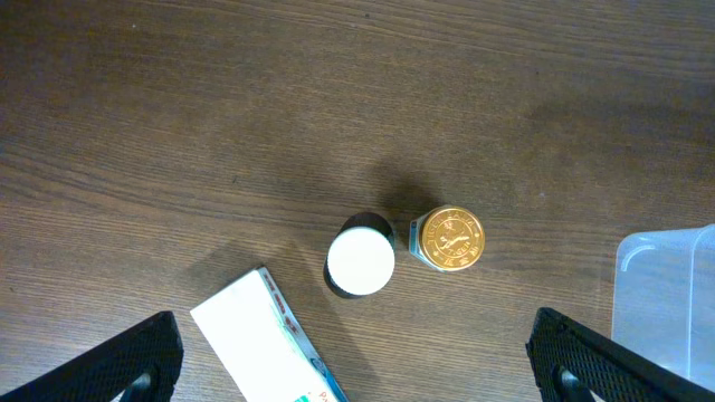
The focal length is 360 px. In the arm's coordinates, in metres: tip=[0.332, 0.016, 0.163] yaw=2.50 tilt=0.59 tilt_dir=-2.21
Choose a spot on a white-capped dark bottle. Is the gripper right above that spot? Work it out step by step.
White-capped dark bottle: at (360, 260)
Where the gripper would land: (356, 297)
Error right in the picture: about 0.002 m
Error up in the picture: about 0.016 m
Picture right, in the arm's axes = (cos(yaw), sin(yaw)) = (cos(2.50), sin(2.50)) = (-0.801, 0.598)
Picture up, in the arm's axes = (-sin(yaw), cos(yaw)) = (-0.598, -0.801)
Move = error right * picture right + error up * picture up = 0.002 * (-0.801, 0.598) + 0.016 * (-0.598, -0.801) = (-0.011, -0.012) m
Target = tip + move = (0.332, 0.016) + (-0.011, -0.012) = (0.321, 0.004) m
Distance to move = sqrt((-0.011)^2 + (-0.012)^2) = 0.016 m
Lined up (within 0.02 m)? 0.016 < 0.02, so yes
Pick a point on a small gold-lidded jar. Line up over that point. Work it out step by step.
Small gold-lidded jar: at (447, 237)
Where the gripper would land: (356, 297)
Error right in the picture: about 0.054 m
Error up in the picture: about 0.029 m
Picture right, in the arm's axes = (cos(yaw), sin(yaw)) = (cos(2.50), sin(2.50)) = (-0.801, 0.598)
Picture up, in the arm's axes = (-sin(yaw), cos(yaw)) = (-0.598, -0.801)
Move = error right * picture right + error up * picture up = 0.054 * (-0.801, 0.598) + 0.029 * (-0.598, -0.801) = (-0.061, 0.009) m
Target = tip + move = (0.332, 0.016) + (-0.061, 0.009) = (0.271, 0.025) m
Distance to move = sqrt((-0.061)^2 + 0.009^2) = 0.062 m
Lined up to begin with (within 0.02 m)? 0.062 >= 0.02, so no
